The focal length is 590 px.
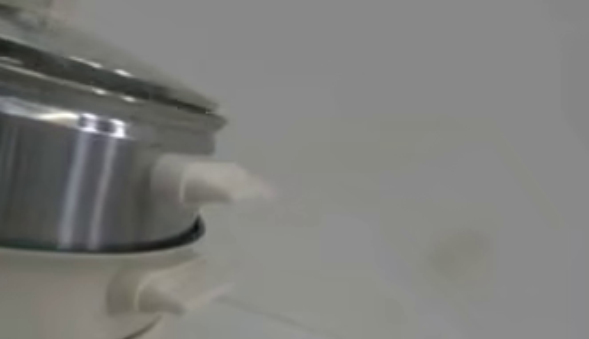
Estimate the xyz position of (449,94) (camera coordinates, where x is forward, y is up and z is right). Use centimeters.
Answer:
(66.0, 8.0, 17.0)

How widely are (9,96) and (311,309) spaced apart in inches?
19.94

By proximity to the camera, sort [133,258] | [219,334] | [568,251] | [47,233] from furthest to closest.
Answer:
[568,251], [219,334], [133,258], [47,233]

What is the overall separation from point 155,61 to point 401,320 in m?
0.418

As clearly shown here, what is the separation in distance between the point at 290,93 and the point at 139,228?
1.368 feet

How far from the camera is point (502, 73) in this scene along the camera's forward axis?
0.653 meters

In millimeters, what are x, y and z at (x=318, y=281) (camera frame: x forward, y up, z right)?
(680, -132, 28)

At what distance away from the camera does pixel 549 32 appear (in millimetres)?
647

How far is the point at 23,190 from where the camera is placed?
9.49 inches

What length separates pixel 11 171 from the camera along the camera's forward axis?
0.777 feet

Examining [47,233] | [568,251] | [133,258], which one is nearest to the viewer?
[47,233]

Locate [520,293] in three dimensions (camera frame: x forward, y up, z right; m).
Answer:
(0.656, -0.140, 0.253)

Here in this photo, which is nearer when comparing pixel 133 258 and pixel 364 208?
pixel 133 258

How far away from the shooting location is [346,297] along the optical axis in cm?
67.7

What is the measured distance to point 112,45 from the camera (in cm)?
70.1

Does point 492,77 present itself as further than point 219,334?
Yes

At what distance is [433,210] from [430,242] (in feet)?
0.119

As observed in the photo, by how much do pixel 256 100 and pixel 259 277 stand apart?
208 millimetres

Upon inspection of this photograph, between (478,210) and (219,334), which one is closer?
(219,334)

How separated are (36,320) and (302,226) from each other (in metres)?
0.445

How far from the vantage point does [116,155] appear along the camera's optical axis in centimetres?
26.5

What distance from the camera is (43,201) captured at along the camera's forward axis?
0.247m

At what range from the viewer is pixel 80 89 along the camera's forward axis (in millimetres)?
250
